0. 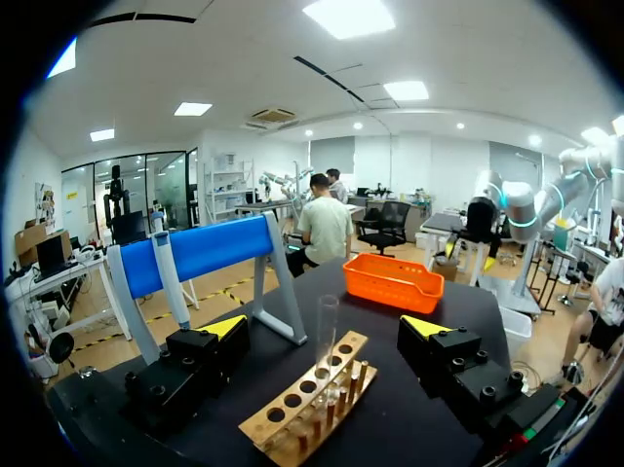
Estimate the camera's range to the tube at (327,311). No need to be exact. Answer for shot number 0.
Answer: 0.2m
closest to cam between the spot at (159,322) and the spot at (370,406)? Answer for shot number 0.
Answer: The spot at (370,406)
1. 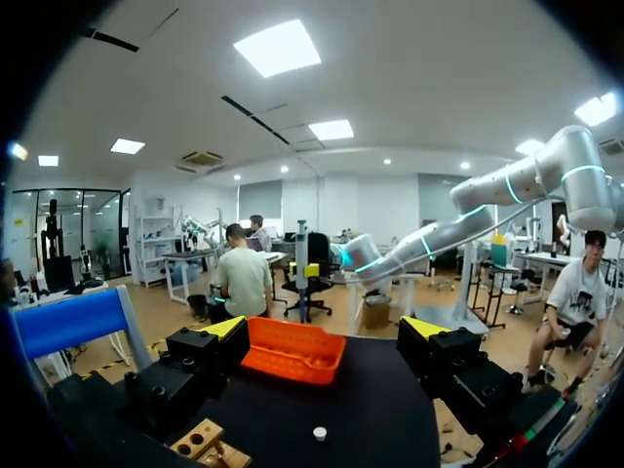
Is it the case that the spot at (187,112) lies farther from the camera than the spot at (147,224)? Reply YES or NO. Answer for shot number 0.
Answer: NO
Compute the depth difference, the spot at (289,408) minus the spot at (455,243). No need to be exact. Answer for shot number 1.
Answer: -0.2m
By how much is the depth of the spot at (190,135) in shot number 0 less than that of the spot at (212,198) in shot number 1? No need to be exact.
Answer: 1.3m
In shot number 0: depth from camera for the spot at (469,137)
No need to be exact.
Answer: 3.6m
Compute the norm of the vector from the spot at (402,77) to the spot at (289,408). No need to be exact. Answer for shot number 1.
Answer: 2.5m
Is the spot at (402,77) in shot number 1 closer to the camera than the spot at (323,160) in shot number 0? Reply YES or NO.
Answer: YES
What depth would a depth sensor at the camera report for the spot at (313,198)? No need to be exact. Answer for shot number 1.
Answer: 5.5m
